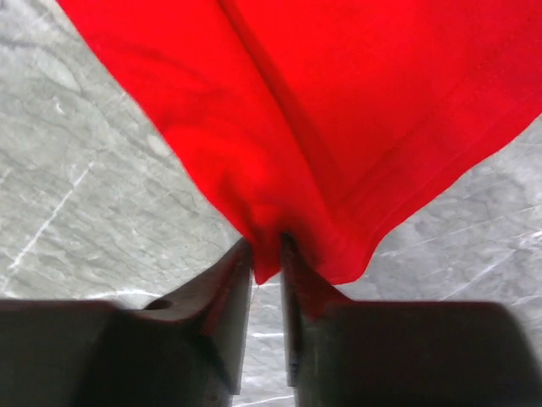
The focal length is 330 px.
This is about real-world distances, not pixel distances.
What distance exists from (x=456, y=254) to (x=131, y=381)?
15.2cm

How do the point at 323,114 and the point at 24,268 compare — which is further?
the point at 24,268

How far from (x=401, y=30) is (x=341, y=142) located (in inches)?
1.56

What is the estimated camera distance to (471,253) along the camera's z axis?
5.98 inches

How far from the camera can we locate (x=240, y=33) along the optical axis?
102 millimetres

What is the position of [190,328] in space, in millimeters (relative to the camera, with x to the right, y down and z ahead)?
(-13, 19, 49)

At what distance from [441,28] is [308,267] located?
0.08 metres

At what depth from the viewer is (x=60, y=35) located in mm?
103

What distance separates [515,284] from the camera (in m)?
0.16

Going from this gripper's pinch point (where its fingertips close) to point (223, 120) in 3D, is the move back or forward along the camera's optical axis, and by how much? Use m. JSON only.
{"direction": "back", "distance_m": 0.033}

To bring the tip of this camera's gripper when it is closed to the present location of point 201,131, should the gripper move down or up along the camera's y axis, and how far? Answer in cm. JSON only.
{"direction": "up", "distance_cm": 4.4}

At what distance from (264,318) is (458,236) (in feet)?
0.35

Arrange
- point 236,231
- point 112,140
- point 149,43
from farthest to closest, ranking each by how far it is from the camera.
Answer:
point 236,231 → point 112,140 → point 149,43

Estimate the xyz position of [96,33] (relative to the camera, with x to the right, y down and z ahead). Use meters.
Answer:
(-0.055, -0.052, 0.101)

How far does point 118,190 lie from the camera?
0.14 metres

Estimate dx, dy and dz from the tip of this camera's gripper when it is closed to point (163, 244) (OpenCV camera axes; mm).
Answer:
(-47, 1, 5)

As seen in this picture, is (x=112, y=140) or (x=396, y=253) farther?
(x=396, y=253)

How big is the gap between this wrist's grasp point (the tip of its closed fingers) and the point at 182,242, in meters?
0.04

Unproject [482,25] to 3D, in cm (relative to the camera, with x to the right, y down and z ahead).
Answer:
(6.1, -5.2, 9.8)

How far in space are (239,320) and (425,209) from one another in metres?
0.09

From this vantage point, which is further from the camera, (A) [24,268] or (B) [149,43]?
(A) [24,268]

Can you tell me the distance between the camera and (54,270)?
167 millimetres

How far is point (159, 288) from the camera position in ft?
0.56

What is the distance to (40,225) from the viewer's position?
0.15 m

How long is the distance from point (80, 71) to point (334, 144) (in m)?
0.09

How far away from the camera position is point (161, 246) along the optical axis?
15.5 cm

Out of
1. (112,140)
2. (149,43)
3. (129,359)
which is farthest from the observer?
(112,140)
